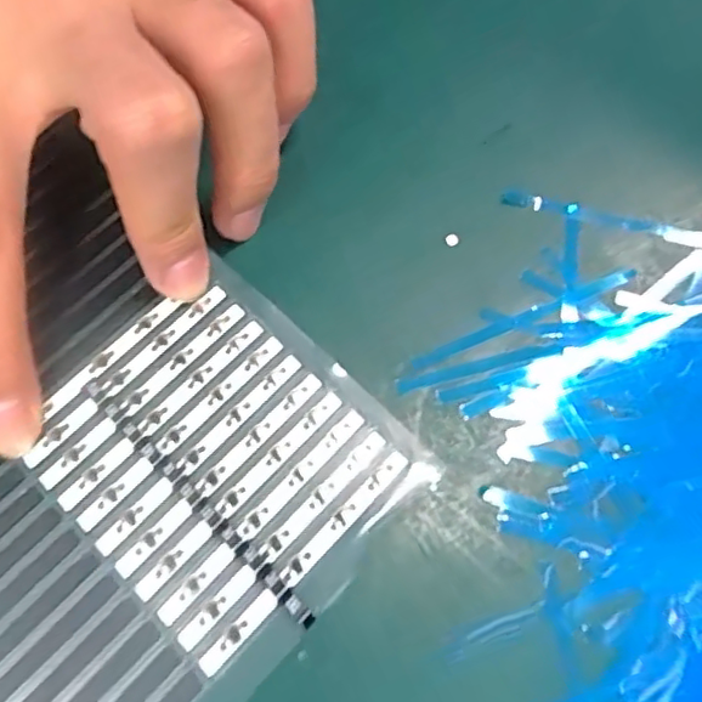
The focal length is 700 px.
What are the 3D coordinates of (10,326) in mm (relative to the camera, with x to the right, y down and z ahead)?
(-76, -6, 148)

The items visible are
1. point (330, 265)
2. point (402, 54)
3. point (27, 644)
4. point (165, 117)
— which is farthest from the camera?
point (402, 54)

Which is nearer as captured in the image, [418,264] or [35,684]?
[35,684]

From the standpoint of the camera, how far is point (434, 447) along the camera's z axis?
0.541 ft

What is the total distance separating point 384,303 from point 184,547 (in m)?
0.074

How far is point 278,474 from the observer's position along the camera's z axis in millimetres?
158

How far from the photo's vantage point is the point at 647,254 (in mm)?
187

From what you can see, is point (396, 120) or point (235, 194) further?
point (396, 120)

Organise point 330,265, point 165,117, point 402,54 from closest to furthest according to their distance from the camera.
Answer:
point 165,117
point 330,265
point 402,54

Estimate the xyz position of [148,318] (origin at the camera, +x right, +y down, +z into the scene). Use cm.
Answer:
(-5.0, -0.8, 16.8)

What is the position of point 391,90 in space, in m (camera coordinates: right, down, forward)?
(0.011, -0.074, 0.196)

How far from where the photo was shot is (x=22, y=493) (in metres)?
0.153

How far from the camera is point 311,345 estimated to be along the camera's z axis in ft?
0.557

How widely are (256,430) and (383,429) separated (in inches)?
1.14

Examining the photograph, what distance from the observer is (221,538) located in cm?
15.3

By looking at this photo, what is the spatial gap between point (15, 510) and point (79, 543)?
0.017m

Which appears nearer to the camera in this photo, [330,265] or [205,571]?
[205,571]

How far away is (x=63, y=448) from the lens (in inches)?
6.13

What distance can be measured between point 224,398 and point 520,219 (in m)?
0.090

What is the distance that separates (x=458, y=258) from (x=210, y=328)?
0.216ft

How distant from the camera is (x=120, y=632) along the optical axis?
0.481ft

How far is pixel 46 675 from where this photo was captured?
0.470 ft

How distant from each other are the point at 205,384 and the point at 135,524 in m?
0.035
